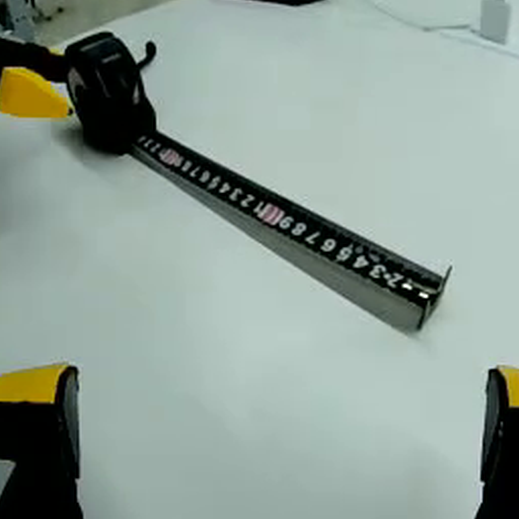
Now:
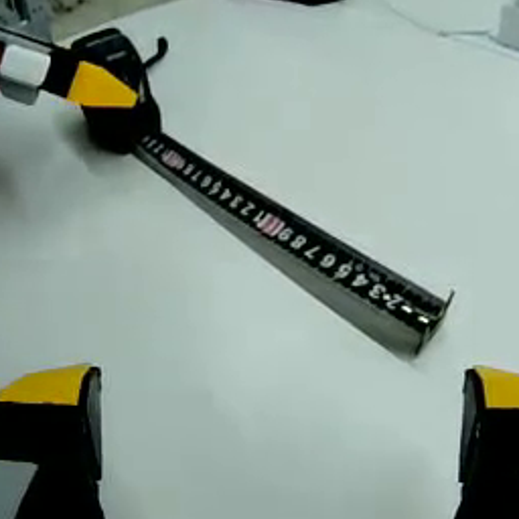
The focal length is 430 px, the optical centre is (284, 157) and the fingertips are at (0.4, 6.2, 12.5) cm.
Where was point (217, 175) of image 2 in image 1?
[216, 170]
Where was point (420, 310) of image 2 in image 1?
[420, 286]
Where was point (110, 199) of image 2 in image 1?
[108, 197]
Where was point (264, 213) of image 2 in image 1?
[264, 204]
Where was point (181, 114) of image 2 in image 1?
[176, 114]
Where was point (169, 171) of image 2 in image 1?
[167, 168]
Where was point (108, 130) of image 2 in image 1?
[103, 132]
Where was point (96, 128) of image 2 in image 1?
[91, 130]
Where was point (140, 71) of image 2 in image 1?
[135, 73]
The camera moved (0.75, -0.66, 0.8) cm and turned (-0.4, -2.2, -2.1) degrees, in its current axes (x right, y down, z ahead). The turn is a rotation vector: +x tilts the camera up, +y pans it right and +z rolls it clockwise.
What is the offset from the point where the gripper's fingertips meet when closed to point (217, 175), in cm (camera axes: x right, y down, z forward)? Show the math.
In image 1: (216, 170)
Lens distortion: too large to triangulate
Depth ≈ 26.7 cm
Right of the camera = (x − centre x) × depth / focal length = (217 − 284) × 26.7 / 430 = -4.2 cm
Down from the camera = (y − centre y) × depth / focal length = (175 − 157) × 26.7 / 430 = 1.1 cm
Offset = (right, down, depth) − fingertips = (-4.2, 1.1, 26.7) − (0.4, 6.2, 12.5) = (-4.6, -5.1, 14.2) cm
Between the fingers? no
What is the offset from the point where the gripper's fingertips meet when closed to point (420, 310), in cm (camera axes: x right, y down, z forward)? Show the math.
In image 1: (420, 286)
Lens distortion: too large to triangulate
Depth ≈ 17.3 cm
Right of the camera ≈ 5.9 cm
Down from the camera ≈ 6.7 cm
Offset = (right, down, depth) − fingertips = (5.9, 6.7, 17.3) − (0.4, 6.2, 12.5) = (5.5, 0.5, 4.8) cm
Between the fingers? no
